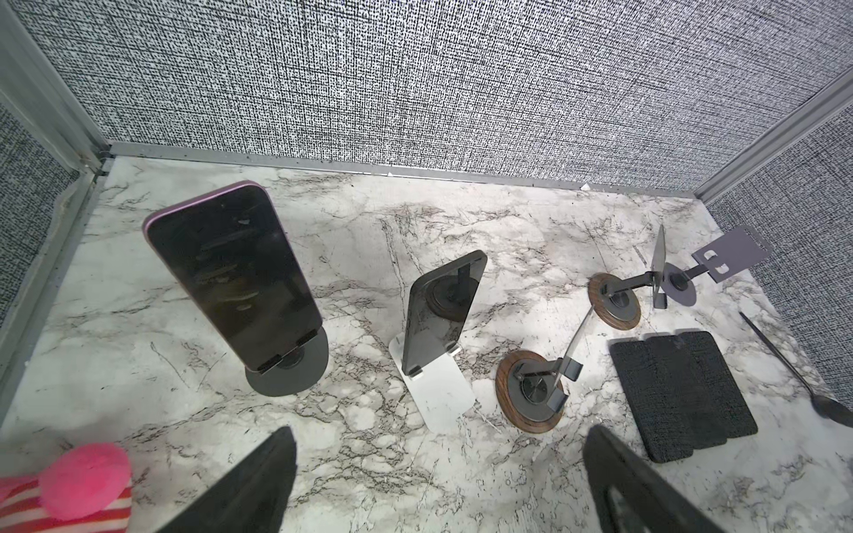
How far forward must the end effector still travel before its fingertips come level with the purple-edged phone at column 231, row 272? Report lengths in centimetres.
around 13.0 cm

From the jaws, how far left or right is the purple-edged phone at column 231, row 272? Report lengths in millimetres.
146 mm to the left

